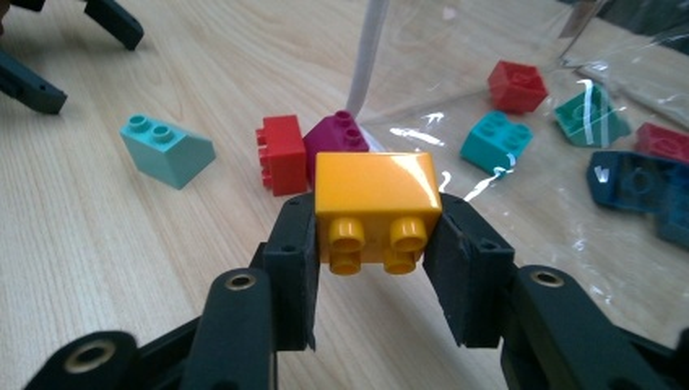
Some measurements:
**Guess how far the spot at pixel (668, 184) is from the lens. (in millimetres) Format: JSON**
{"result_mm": 204}

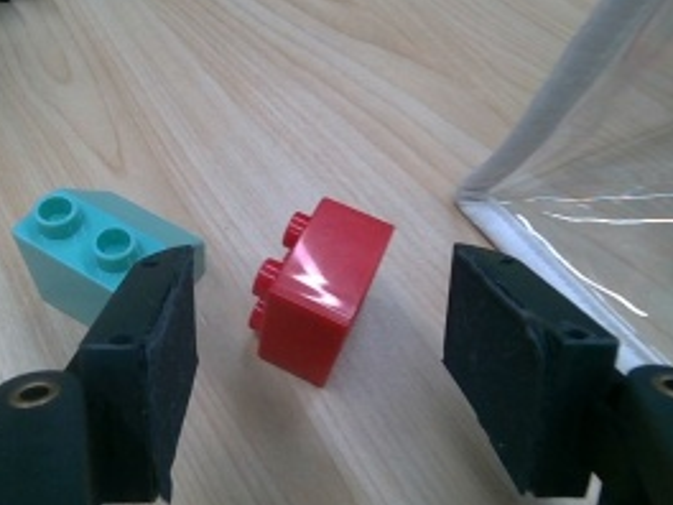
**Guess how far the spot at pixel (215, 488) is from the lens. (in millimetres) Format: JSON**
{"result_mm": 121}

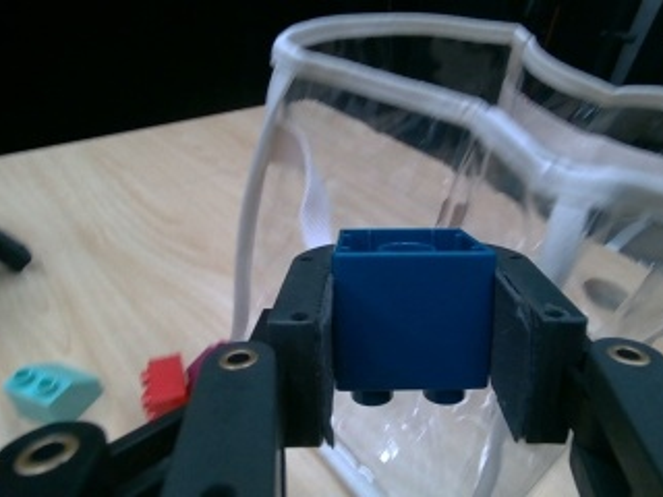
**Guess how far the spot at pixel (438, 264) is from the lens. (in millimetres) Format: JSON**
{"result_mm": 85}

